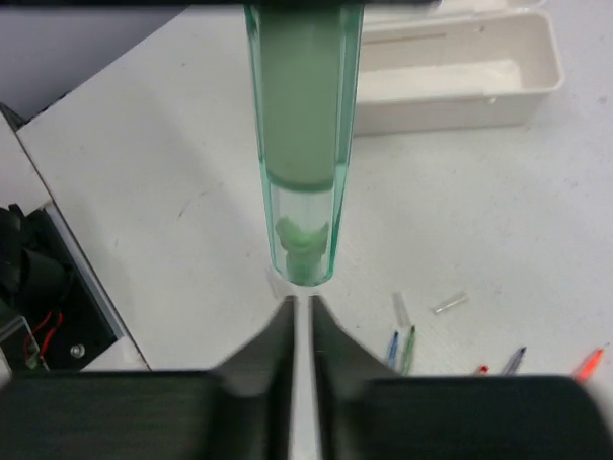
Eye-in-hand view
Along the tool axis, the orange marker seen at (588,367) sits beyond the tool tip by two inches.
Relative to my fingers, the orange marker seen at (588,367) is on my right.
